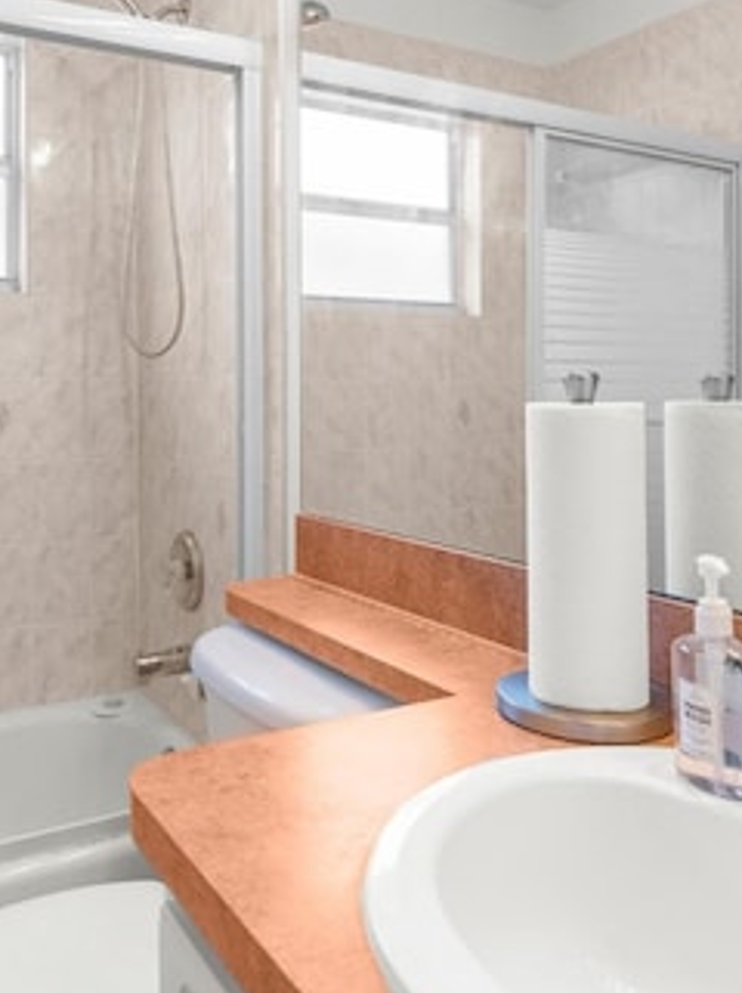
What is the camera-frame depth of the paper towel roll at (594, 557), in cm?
80.8
